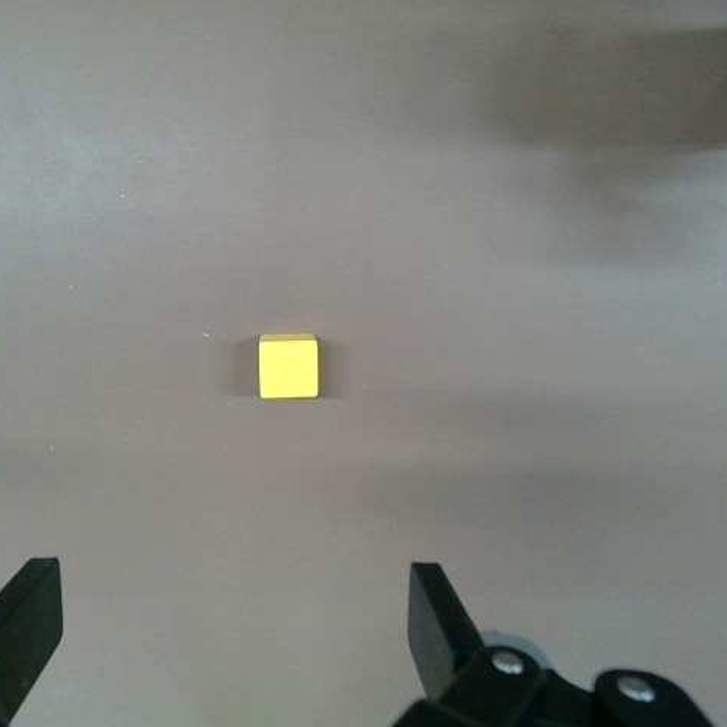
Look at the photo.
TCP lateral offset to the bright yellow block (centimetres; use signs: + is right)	2.1
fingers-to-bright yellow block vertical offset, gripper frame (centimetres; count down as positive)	-2.5
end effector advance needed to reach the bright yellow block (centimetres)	34.7
